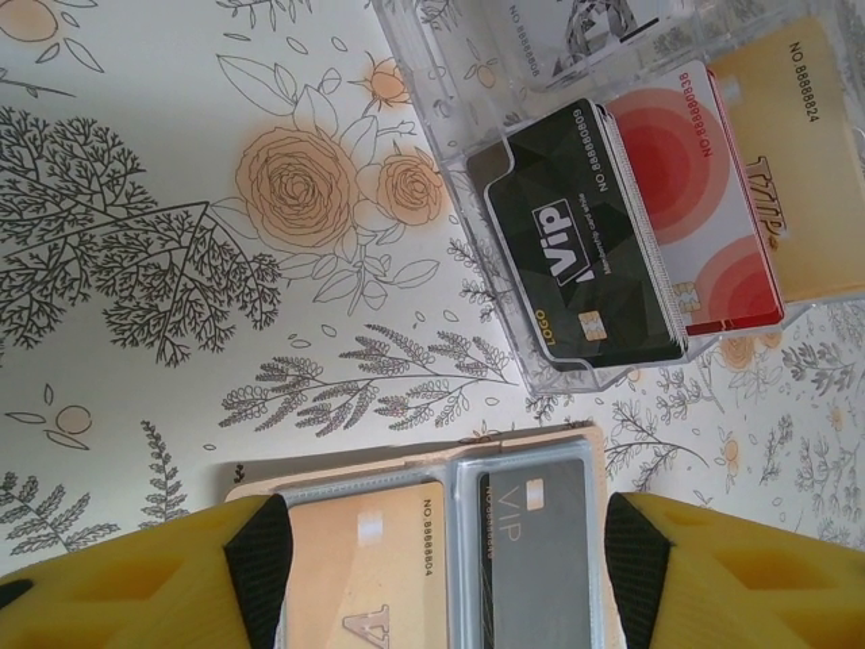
Q: Would the orange-tan card @ 368,580 have to move rightward in the image to sit directly above or below the black card @ 562,212?
A: yes
Q: Would a left-to-right scan of this photo reach the orange-tan card @ 368,580 before the dark grey plastic VIP card @ 535,587?
A: yes
Q: If a printer prints this photo starting from its top edge, which of the black card @ 562,212 or the orange-tan card @ 368,580 gets printed first?
A: the black card
Q: Should someone push the black card @ 562,212 leftward, as the camera sees it, to bring it within the gripper's reach?
A: yes
